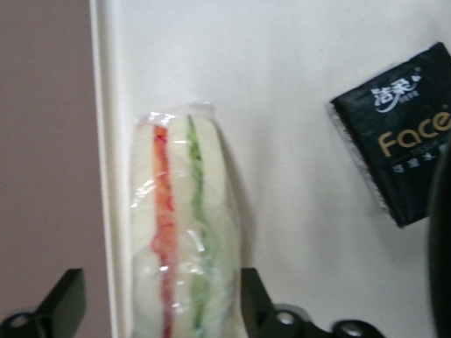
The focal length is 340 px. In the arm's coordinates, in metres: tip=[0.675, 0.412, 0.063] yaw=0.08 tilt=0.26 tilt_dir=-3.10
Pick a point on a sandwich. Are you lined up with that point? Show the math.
Sandwich: at (182, 249)
Going straight down, the gripper lands at: (164, 277)
Gap right in the image ~ 0.008 m
Gap up in the image ~ 0.011 m
Image right, in the arm's axes = (cos(yaw), sin(yaw)) = (cos(0.08), sin(0.08)) = (0.997, 0.080)
Image up, in the arm's axes = (-sin(yaw), cos(yaw)) = (-0.080, 0.997)
Move = gap right * image right + gap up * image up = 0.008 * (0.997, 0.080) + 0.011 * (-0.080, 0.997) = (0.007, 0.012) m
Target = tip + move = (0.675, 0.412) + (0.007, 0.012) = (0.682, 0.424) m
Distance to move = sqrt(0.007**2 + 0.012**2) = 0.014 m
Lined up (within 0.02 m)? 0.014 < 0.02, so yes
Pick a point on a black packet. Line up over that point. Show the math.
Black packet: at (403, 144)
Going straight down, the gripper lands at: (164, 277)
Gap right in the image ~ 0.107 m
Gap up in the image ~ 0.059 m
Image right, in the arm's axes = (cos(yaw), sin(yaw)) = (cos(0.08), sin(0.08)) = (0.997, 0.080)
Image up, in the arm's axes = (-sin(yaw), cos(yaw)) = (-0.080, 0.997)
Move = gap right * image right + gap up * image up = 0.107 * (0.997, 0.080) + 0.059 * (-0.080, 0.997) = (0.102, 0.067) m
Target = tip + move = (0.675, 0.412) + (0.102, 0.067) = (0.777, 0.479) m
Distance to move = sqrt(0.102**2 + 0.067**2) = 0.122 m
Lined up before the move (within 0.02 m)? 0.122 >= 0.02, so no
